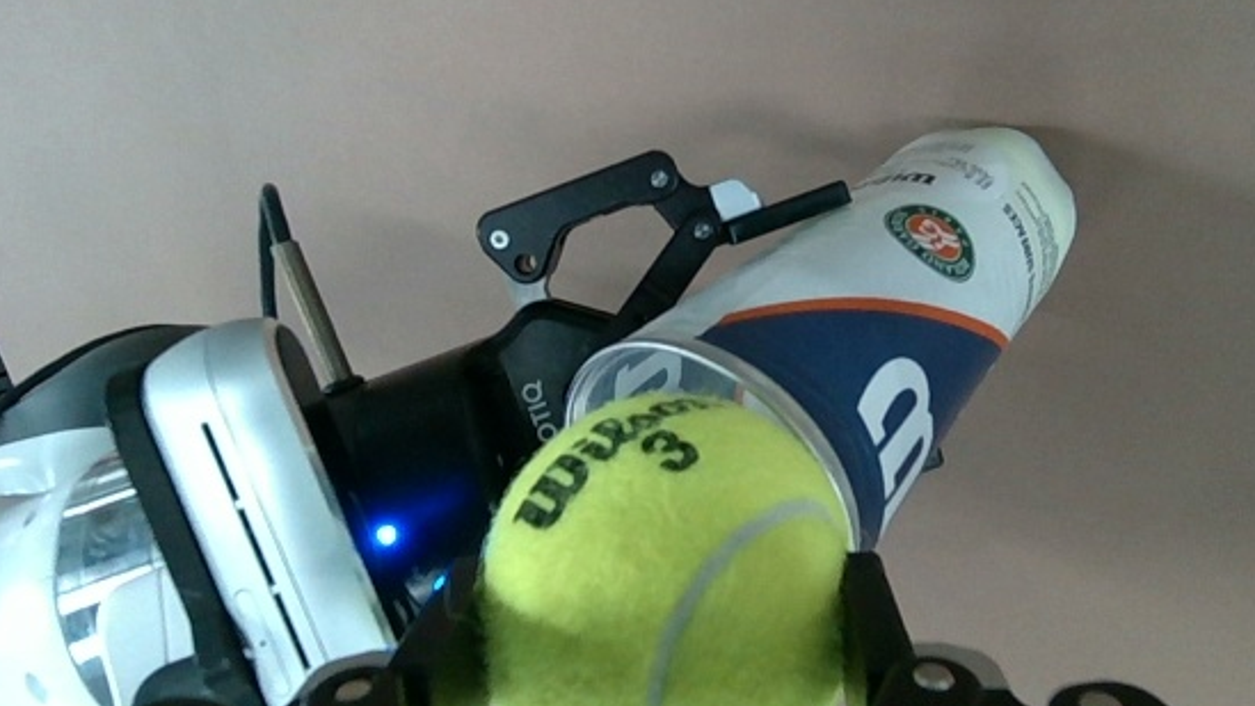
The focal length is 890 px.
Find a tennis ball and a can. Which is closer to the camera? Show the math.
Tennis ball: at (666, 549), depth ≈ 12.8 cm
Can: at (865, 327), depth ≈ 20.6 cm
Compare the depths: 12.8 < 20.6
Answer: tennis ball
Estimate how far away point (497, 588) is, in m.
0.14
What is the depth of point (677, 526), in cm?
13.0
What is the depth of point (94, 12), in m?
0.70
